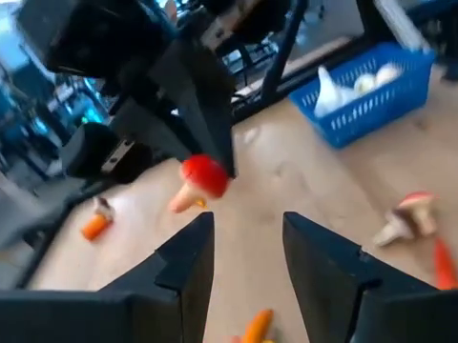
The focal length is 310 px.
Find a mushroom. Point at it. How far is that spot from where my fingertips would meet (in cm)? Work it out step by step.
Where the fingertips would meet: at (253, 228), depth ≈ 11.0 cm
Mushroom: at (204, 175), depth ≈ 15.3 cm
Ahead = object depth - fingertip depth = 15.3 - 11.0 = 4.3 cm
Right of the fingertips ≈ -2.0 cm
Down from the fingertips ≈ -1.9 cm
Straight-line distance = sqrt(ahead^2 + right^2 + down^2) = sqrt(4.3^2 + (-2.0)^2 + (-1.9)^2) = 5.1 cm
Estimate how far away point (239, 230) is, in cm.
37.5
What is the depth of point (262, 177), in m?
0.433
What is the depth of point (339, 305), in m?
0.070
